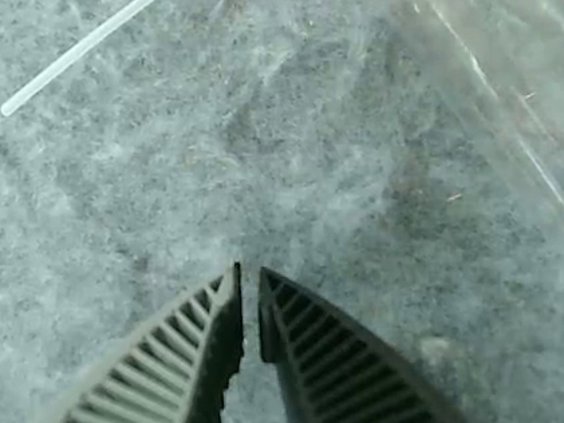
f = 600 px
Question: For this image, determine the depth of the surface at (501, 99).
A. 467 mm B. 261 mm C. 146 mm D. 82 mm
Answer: C.

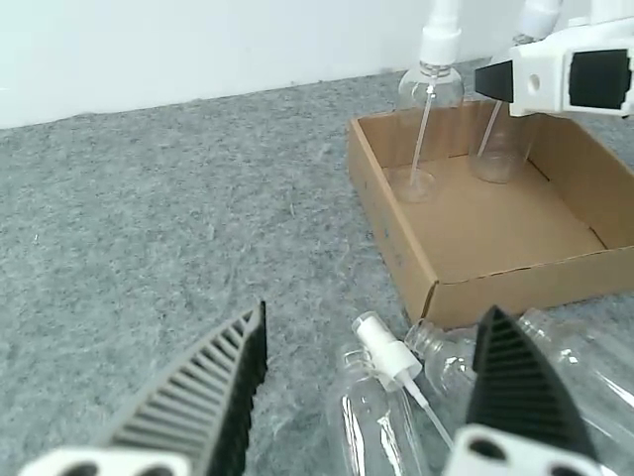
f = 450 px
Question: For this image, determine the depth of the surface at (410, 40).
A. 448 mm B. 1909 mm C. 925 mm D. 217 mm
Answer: A.

